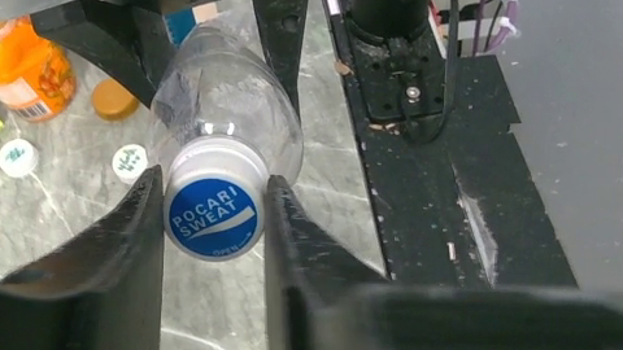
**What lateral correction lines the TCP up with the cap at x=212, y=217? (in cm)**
0.2 cm to the left

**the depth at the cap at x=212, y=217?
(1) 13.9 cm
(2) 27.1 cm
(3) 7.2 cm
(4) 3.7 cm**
1

